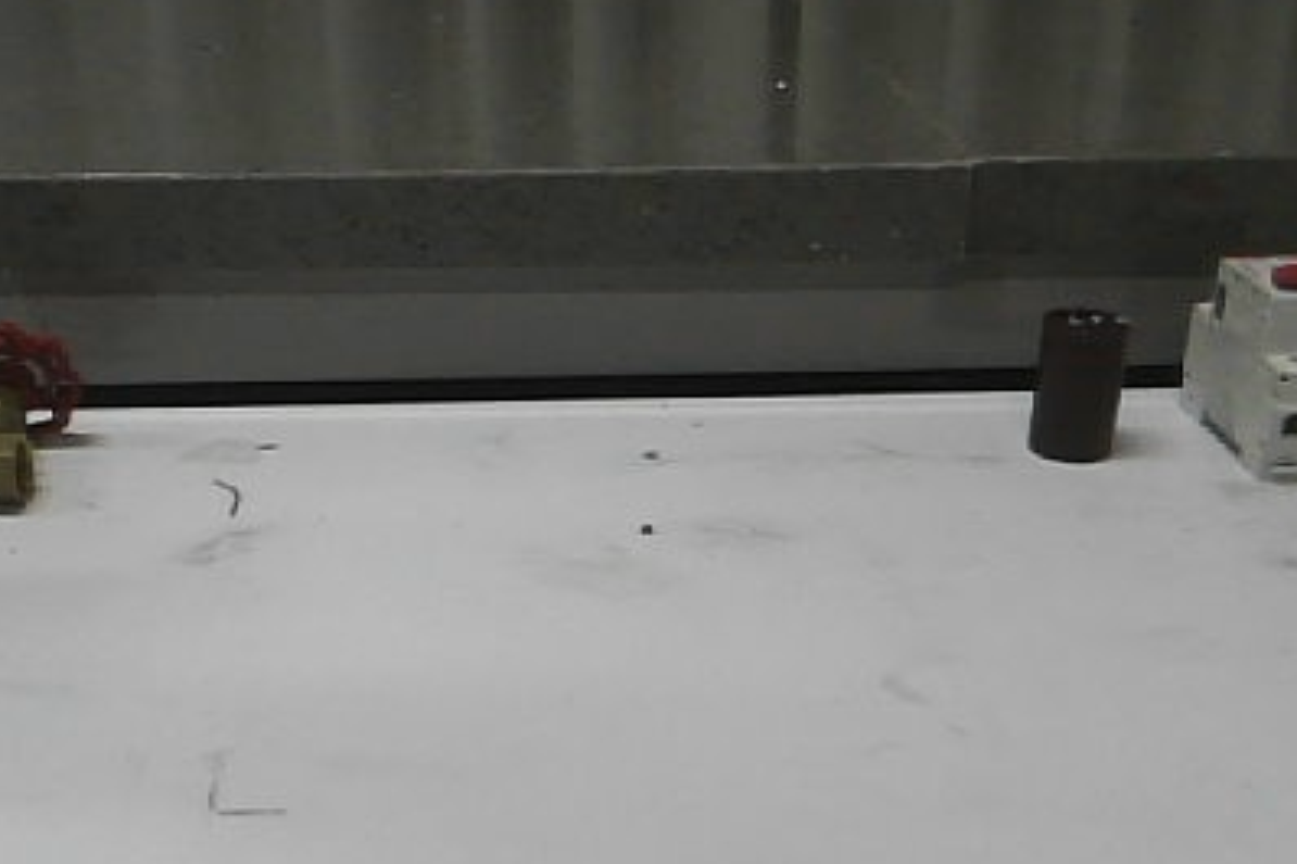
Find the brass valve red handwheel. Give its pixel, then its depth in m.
(4, 383), 0.598 m
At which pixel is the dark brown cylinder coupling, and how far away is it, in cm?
(1083, 350), 57.4 cm
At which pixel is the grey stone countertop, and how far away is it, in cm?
(164, 125), 125.5 cm
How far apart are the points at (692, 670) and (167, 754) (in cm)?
14.9
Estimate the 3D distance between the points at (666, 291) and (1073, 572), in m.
0.214
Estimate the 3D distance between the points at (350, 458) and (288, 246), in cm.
8.9
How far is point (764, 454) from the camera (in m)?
0.606
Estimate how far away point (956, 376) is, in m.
0.663
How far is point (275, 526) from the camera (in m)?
0.558
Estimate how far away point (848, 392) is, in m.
0.653
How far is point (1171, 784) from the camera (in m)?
0.410
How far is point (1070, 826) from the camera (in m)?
0.394
